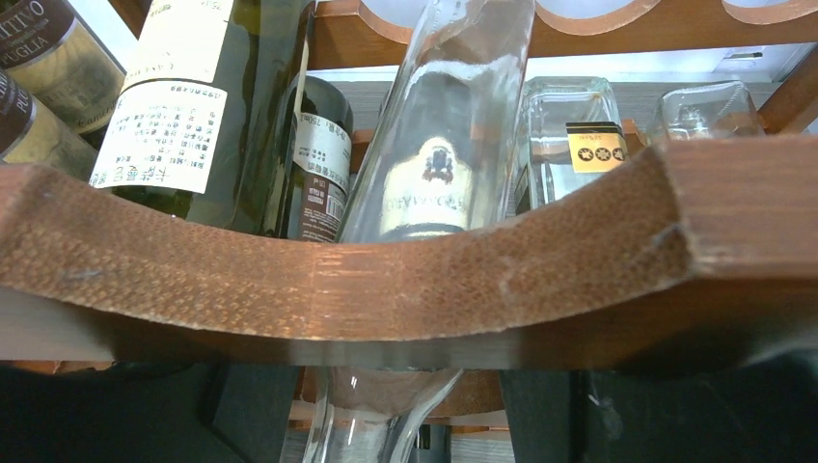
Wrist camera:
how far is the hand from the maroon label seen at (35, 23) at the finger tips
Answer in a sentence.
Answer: The fingertips are 27.6 centimetres from the maroon label seen at (35, 23).
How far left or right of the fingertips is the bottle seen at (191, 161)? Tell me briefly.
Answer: Close to 7.4 centimetres left.
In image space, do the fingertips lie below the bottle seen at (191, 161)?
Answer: Yes.
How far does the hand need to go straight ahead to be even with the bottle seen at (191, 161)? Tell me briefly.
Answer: Roughly 3.6 centimetres ahead of the tips.
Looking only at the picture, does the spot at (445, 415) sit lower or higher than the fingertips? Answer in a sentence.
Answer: The spot at (445, 415) is lower in the picture.
